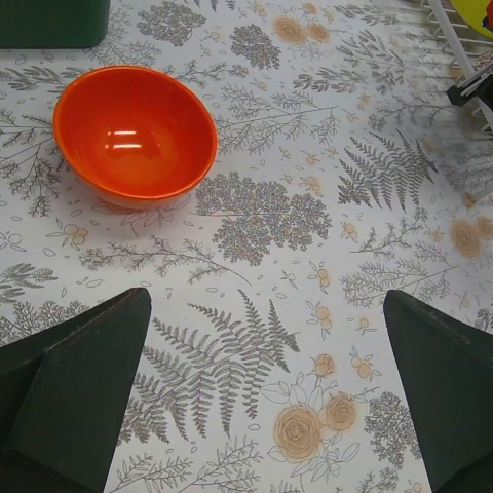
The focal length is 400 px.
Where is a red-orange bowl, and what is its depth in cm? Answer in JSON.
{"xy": [136, 133], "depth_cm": 32.1}
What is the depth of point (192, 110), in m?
0.313
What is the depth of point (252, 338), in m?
0.322
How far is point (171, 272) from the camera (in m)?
0.316
